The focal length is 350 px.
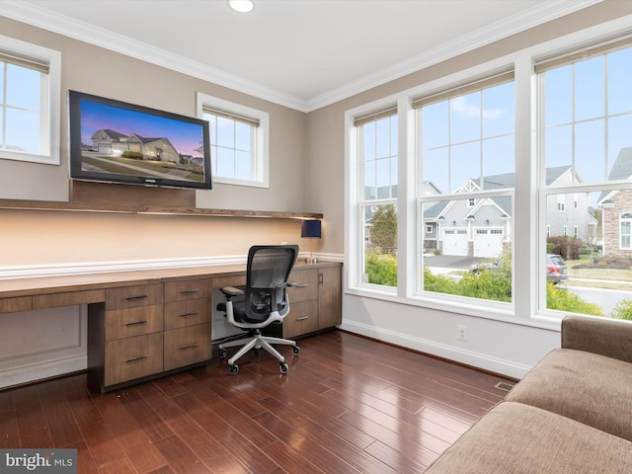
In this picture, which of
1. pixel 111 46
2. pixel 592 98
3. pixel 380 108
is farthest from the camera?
pixel 380 108

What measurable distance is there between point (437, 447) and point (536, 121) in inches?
96.4

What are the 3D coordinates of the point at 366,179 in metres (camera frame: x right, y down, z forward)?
(0.58, -0.66, 3.99)

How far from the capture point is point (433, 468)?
94 cm

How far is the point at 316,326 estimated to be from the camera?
3.77m

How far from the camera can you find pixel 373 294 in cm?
371

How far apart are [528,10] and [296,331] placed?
132 inches

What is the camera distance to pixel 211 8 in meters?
2.58

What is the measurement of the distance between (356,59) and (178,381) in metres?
3.26

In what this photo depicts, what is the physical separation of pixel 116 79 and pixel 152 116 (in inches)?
17.3

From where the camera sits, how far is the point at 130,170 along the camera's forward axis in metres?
2.92

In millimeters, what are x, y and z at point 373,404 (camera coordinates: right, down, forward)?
(380, 1100, 2283)

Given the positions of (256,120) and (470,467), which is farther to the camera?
(256,120)

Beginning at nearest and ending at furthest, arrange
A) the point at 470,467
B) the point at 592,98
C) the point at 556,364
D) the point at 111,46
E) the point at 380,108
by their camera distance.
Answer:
the point at 470,467 < the point at 556,364 < the point at 592,98 < the point at 111,46 < the point at 380,108

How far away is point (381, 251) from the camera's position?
3.82m

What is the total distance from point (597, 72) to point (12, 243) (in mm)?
4407

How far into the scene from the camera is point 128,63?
3.08 metres

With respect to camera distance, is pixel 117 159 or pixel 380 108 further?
pixel 380 108

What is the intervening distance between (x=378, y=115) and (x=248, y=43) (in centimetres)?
150

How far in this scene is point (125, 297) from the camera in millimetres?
2473

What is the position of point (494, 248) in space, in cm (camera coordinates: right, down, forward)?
(154, 10, 301)

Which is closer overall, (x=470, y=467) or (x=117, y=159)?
(x=470, y=467)

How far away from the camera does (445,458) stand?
980 millimetres
